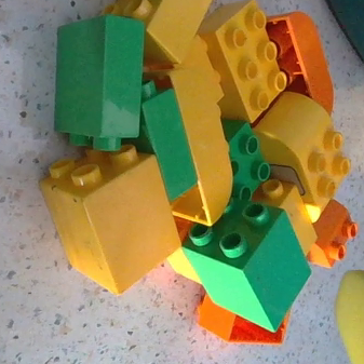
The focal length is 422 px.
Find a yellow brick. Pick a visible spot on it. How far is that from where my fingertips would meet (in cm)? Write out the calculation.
Where the fingertips would meet: at (127, 291), depth ≈ 9.3 cm
Yellow brick: at (111, 224), depth ≈ 13.5 cm
Forward = object depth - fingertip depth = 13.5 - 9.3 = 4.2 cm
Right of the fingertips ≈ -0.5 cm
Down from the fingertips ≈ -0.6 cm
Straight-line distance = √(forward² + right² + down²) = √(4.2² + (-0.5)² + (-0.6)²) = 4.3 cm
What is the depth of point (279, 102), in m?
0.20
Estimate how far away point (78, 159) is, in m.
0.15
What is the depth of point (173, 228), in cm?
15.2
